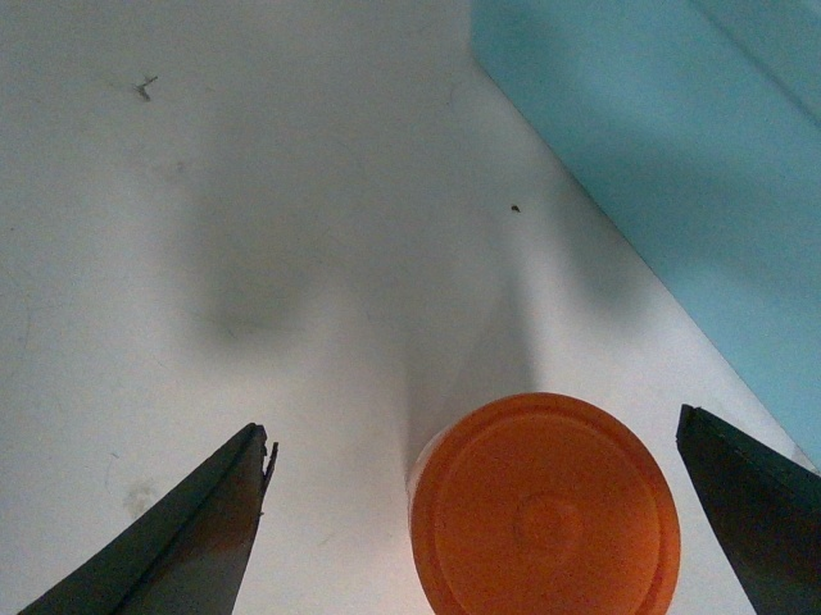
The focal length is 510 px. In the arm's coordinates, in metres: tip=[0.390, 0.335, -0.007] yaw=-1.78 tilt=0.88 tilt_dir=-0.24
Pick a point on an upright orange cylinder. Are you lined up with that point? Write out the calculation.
Upright orange cylinder: pixel (545, 506)
Spot straight below the gripper: (451, 428)
Offset right in the picture ≈ 0.013 m
Offset up in the picture ≈ -0.015 m
Picture right, in the arm's axes = (cos(yaw), sin(yaw)) = (cos(-1.78), sin(-1.78)) = (-0.208, -0.978)
Picture up, in the arm's axes = (-sin(yaw), cos(yaw)) = (0.978, -0.208)
Move = offset right × picture right + offset up × picture up = 0.013 × (-0.208, -0.978) + (-0.015) × (0.978, -0.208) = (-0.017, -0.010) m
Target = tip + move = (0.390, 0.335) + (-0.017, -0.010) = (0.373, 0.325) m
Length of the move = √((-0.017)² + (-0.010)²) = 0.01972 m
Lined up (within 0.02 m)? 0.01972 < 0.02, so yes
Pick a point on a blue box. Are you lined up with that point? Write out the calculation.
Blue box: pixel (643, 128)
Spot straight below the gripper: (451, 428)
Offset right in the picture ≈ 0.054 m
Offset up in the picture ≈ 0.082 m
Picture right, in the arm's axes = (cos(yaw), sin(yaw)) = (cos(-1.78), sin(-1.78)) = (-0.208, -0.978)
Picture up, in the arm's axes = (-sin(yaw), cos(yaw)) = (0.978, -0.208)
Move = offset right × picture right + offset up × picture up = 0.054 × (-0.208, -0.978) + 0.082 × (0.978, -0.208) = (0.069, -0.070) m
Target = tip + move = (0.390, 0.335) + (0.069, -0.070) = (0.459, 0.265) m
Length of the move = √(0.069² + (-0.070)²) = 0.098 m
Lined up (within 0.02 m)? 0.098 ≥ 0.02, so no
